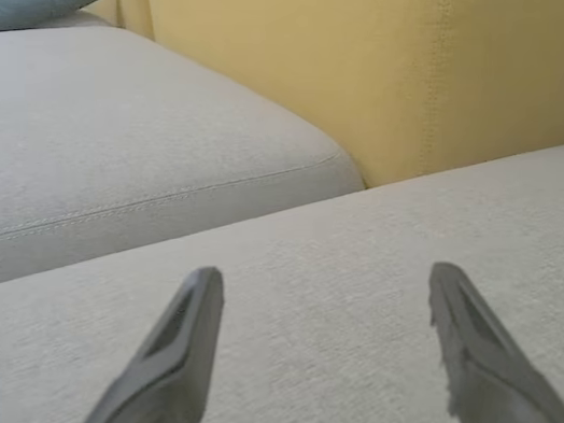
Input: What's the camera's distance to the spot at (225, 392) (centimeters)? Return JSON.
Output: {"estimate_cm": 21.7}
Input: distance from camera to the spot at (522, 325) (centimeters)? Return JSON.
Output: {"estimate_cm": 24.4}
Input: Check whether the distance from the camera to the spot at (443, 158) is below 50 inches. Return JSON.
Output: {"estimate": true}
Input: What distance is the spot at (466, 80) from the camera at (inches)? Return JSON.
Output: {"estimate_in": 22.3}
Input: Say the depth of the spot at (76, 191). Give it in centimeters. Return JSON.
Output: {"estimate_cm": 50.5}
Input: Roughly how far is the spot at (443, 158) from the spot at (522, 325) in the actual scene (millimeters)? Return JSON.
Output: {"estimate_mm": 387}
